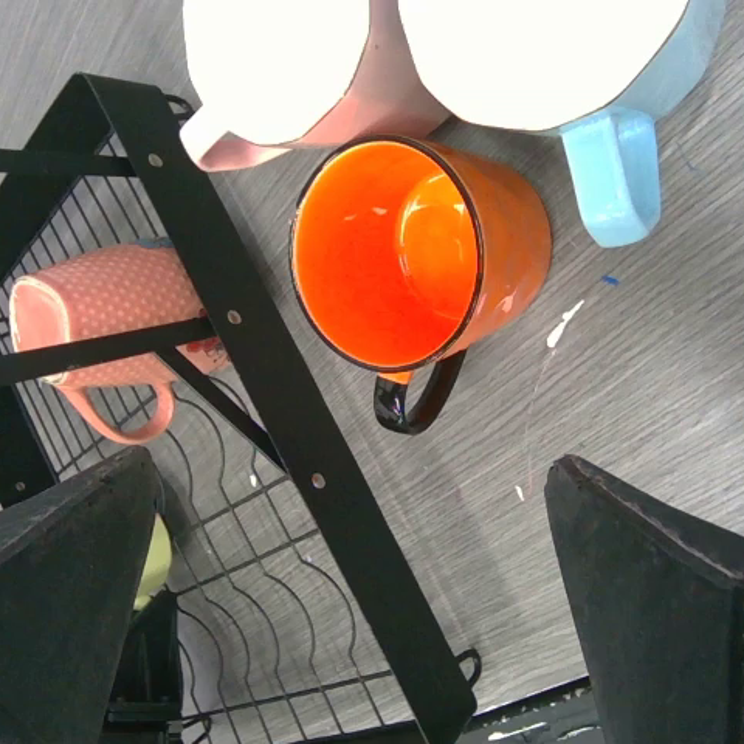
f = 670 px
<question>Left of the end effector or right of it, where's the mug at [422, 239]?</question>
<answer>right</answer>
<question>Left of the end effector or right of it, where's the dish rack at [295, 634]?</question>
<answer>left</answer>
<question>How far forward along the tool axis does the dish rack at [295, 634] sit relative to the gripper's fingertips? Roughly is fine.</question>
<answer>approximately 7 centimetres</answer>
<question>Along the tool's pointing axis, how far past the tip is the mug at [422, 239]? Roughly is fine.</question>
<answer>approximately 18 centimetres</answer>
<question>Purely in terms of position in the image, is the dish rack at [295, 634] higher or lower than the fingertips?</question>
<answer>lower</answer>
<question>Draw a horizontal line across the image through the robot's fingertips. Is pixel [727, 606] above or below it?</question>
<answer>below</answer>
